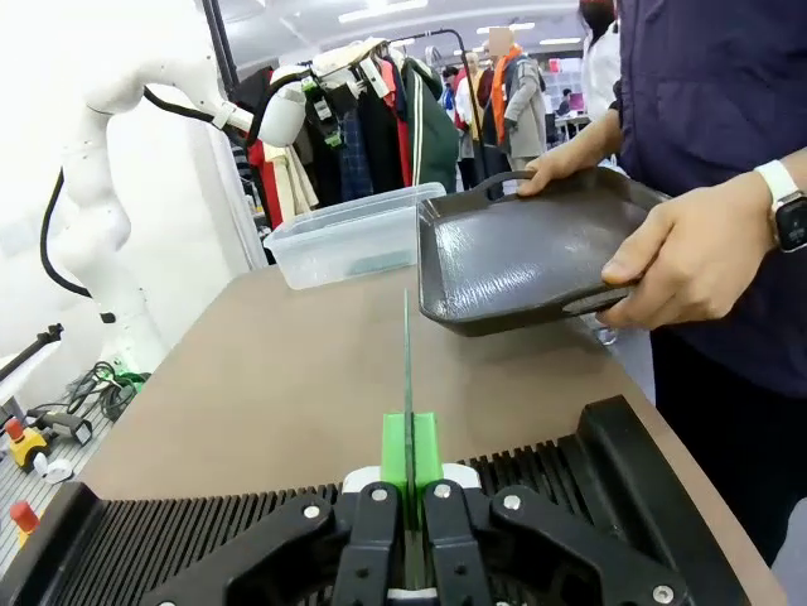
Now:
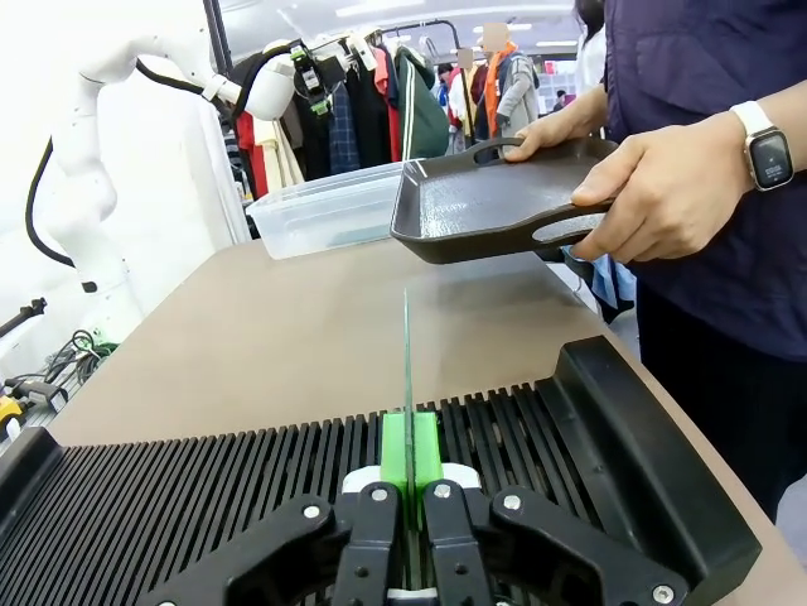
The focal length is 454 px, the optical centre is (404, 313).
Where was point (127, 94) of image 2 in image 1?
[135, 118]
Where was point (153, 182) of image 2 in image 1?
[164, 201]
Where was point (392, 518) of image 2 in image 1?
on the gripper
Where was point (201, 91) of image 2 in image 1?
[211, 119]
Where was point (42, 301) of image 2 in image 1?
[58, 326]
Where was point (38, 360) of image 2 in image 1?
[58, 387]
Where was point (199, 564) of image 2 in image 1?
on the gripper
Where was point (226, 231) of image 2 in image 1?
[240, 249]
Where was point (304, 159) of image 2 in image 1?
[314, 173]
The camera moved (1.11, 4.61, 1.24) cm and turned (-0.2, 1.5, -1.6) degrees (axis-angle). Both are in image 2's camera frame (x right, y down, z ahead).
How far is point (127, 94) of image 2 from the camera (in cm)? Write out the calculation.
In image 1: (135, 118)
Lens distortion: too large to triangulate
Depth ≈ 157.2 cm
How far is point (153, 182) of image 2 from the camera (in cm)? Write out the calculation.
In image 1: (164, 201)
Lens distortion: too large to triangulate
Depth ≈ 173.7 cm
